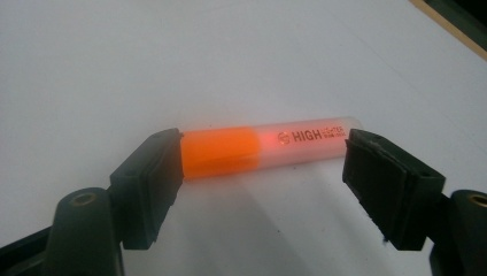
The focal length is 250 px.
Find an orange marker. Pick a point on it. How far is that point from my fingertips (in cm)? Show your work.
Where the fingertips would meet: pixel (262, 152), depth ≈ 11.2 cm
Orange marker: pixel (233, 150), depth ≈ 12.7 cm
Forward = object depth − fingertip depth = 12.7 − 11.2 = 1.5 cm
Right of the fingertips ≈ -1.4 cm
Down from the fingertips ≈ 0.0 cm
Total distance = √(forward² + right² + down²) = √(1.5² + (-1.4)² + 0.0²) = 2.1 cm
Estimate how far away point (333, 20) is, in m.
0.247
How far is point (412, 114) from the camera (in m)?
0.208
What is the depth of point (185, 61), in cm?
16.7
